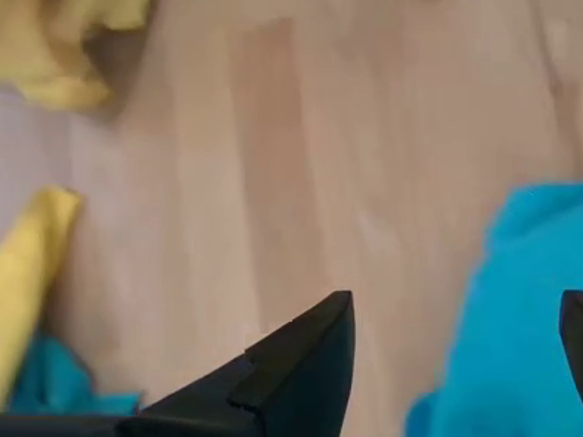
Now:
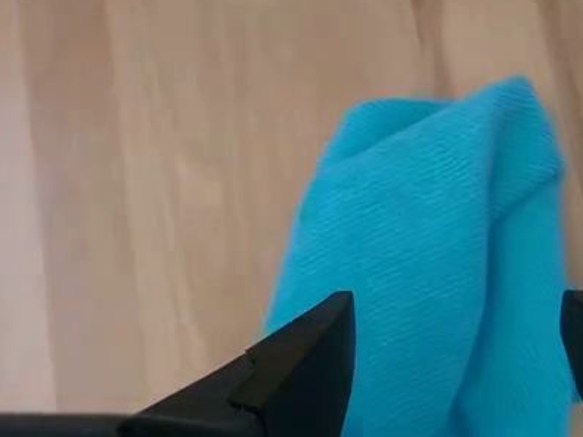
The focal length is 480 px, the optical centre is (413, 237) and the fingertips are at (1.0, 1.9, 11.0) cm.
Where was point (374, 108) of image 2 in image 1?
[531, 194]
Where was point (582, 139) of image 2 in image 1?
out of view
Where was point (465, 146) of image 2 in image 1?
out of view
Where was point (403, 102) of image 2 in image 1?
[553, 187]
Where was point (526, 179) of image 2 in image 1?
out of view
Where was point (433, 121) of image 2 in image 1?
[580, 206]
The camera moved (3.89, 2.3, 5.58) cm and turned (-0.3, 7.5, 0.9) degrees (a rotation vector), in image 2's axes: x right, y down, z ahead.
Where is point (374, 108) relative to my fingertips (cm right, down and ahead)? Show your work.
In image 1: (531, 194)
Lens distortion: small
Corrected for the turn = (531, 194) rotated by (0.3, -7.5, -0.9) degrees = (465, 191)
Shift in x = 465 - 374 = 91 px
Pixels from centre = 465 - 413 = 52 px
Depth = (focal length · move right - pixels from centre · move ahead) / shift = (480 · 3.89 - 52 · 5.58) / 91 = (1867.2 - 290.16) / 91 = 1577.04 / 91 = 17.3 cm
Right of the camera = (x - centre x) · depth / focal length = (374 - 413) · 17.3 / 480 = -1.4 cm
Down from the camera = (y - centre y) · depth / focal length = (108 - 237) · 17.3 / 480 = -4.6 cm
Offset = (right, down, depth) - fingertips = (-1.4, -4.6, 17.3) - (1.0, 1.9, 11.0) = (-2.4, -6.5, 6.3) cm
If I closed now, would that point be between the fingertips? no
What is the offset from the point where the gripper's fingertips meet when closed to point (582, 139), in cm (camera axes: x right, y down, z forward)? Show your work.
In image 1: out of view, so can't triangulate
Depth ≈ 17.5 cm
Right of the camera = (x - centre x) · depth / focal length = (582 - 413) · 17.5 / 480 = 6.2 cm
Down from the camera = (y - centre y) · depth / focal length = (139 - 237) · 17.5 / 480 = -3.6 cm
Offset = (right, down, depth) - fingertips = (6.2, -3.6, 17.5) - (1.0, 1.9, 11.0) = (5.2, -5.5, 6.5) cm
If I closed now, would that point be between the fingertips? no
